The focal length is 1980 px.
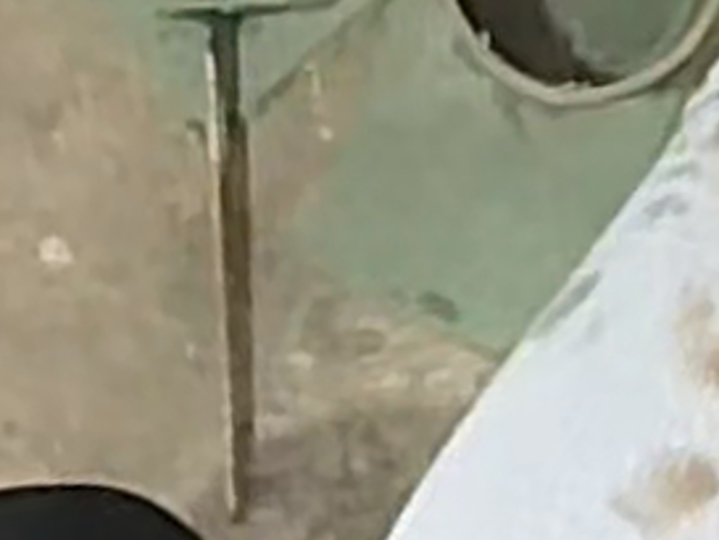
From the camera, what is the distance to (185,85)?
0.629 meters

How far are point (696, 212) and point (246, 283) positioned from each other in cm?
32.4

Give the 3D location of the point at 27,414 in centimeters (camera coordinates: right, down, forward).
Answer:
(-10.8, 4.8, 65.0)

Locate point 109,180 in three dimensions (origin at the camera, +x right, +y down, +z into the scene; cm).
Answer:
(-8.0, -2.8, 63.8)

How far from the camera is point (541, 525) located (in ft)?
1.009

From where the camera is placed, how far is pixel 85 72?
2.086 feet

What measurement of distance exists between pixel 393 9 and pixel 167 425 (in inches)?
5.95

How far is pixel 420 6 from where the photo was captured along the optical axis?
2.043 ft

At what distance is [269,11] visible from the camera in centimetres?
62.4

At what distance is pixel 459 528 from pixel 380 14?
33.1cm

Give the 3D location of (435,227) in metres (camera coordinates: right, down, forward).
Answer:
(0.024, -0.013, 0.629)

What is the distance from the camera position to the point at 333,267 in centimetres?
63.4

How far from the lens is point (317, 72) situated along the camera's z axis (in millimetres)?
627

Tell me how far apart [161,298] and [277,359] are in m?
0.042

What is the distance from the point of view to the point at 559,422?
315 mm

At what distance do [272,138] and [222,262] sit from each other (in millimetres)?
43

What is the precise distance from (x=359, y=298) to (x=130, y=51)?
0.107 meters

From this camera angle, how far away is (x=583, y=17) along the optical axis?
0.614 metres
